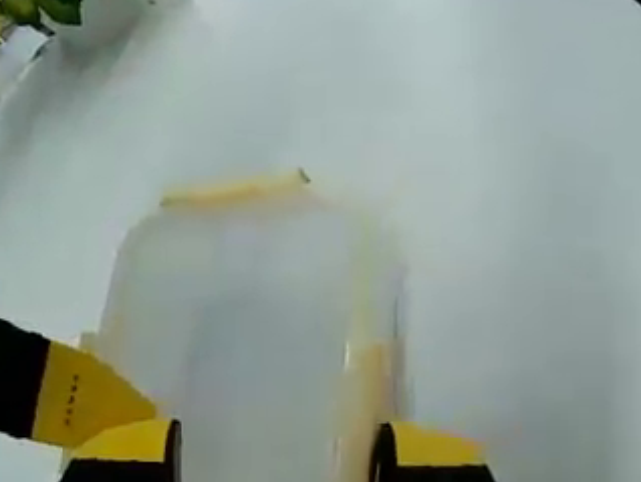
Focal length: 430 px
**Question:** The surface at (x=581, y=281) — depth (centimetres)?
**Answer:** 16.2cm

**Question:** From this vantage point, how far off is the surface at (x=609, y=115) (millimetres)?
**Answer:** 184mm

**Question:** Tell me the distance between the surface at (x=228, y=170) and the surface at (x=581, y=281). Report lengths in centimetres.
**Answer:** 20.9cm

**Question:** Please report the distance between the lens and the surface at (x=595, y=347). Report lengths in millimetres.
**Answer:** 148mm

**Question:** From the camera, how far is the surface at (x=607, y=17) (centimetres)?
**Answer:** 20.8cm

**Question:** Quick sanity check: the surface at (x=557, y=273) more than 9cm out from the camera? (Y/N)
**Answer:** Y

